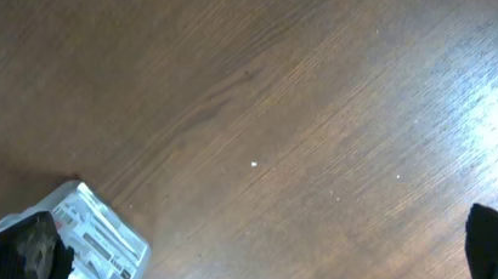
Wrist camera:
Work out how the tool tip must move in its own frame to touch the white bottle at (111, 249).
left: 12.5cm; down: 21.0cm; forward: 19.3cm
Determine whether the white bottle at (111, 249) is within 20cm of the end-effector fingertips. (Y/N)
N
